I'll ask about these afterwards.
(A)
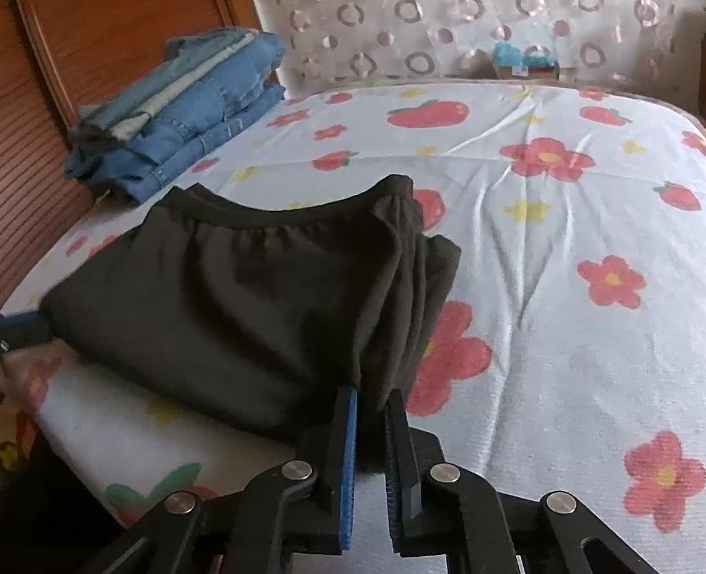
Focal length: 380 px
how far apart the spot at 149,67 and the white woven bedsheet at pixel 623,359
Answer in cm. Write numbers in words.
one hundred twenty centimetres
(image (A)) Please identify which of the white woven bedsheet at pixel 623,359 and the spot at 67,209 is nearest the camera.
the white woven bedsheet at pixel 623,359
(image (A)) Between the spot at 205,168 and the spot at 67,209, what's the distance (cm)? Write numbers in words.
sixty-seven centimetres
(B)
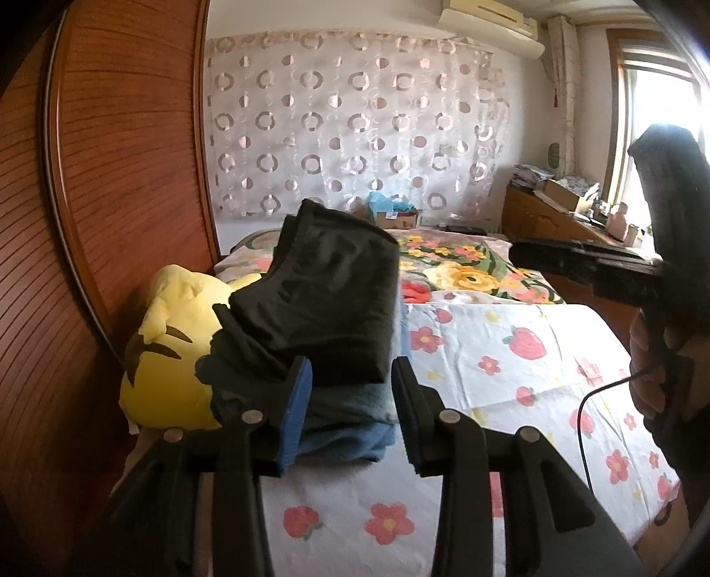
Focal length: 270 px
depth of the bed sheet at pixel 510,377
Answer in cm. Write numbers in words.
thirty-one centimetres
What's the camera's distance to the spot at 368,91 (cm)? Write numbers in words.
one hundred forty-eight centimetres
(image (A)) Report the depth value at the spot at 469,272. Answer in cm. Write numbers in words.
seventeen centimetres
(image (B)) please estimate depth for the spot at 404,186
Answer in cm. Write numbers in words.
one hundred ninety-one centimetres
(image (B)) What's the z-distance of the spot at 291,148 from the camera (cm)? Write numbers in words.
one hundred sixty-seven centimetres
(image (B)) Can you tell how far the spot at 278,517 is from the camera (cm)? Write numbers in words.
eighteen centimetres
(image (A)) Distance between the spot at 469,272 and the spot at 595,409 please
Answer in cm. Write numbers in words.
nine centimetres
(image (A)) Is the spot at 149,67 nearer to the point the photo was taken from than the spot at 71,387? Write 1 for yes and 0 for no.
0
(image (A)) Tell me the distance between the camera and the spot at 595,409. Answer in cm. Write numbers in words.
eleven centimetres
